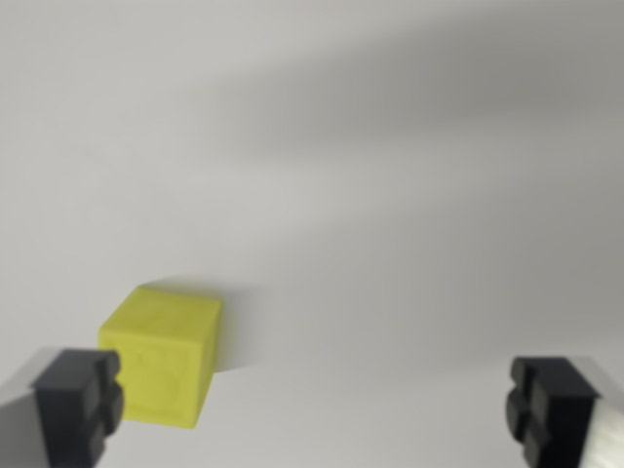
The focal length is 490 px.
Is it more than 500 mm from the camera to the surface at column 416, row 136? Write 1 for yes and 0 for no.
0
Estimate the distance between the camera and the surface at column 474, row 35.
~263 mm
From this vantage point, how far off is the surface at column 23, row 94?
~274 mm
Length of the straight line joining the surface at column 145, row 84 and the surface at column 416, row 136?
~152 mm
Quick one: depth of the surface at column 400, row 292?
~305 mm
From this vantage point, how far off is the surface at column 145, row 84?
~272 mm
